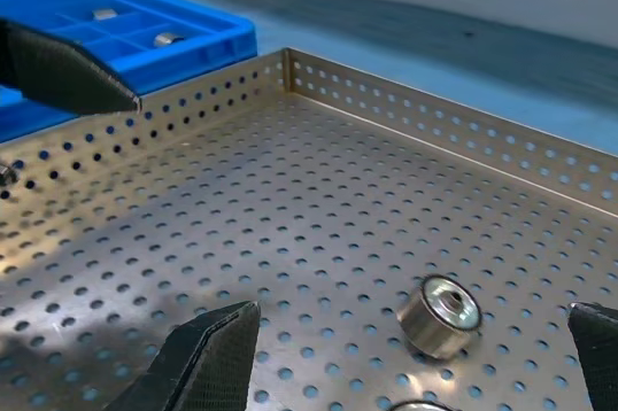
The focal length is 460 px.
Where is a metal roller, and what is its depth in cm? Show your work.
Location: (440, 318)
Edge pixels: (414, 346), (466, 289)
Span in pixels = √((466 - 414)² + (346 - 289)²) = 77 px
Real span ≈ 3.7 cm
Distance from the camera = focal length × real span / span in pixels = 460 × 3.7 / 77 = 22.1 cm
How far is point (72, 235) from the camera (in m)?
0.272
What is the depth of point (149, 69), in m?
0.327
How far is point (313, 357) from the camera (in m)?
0.218
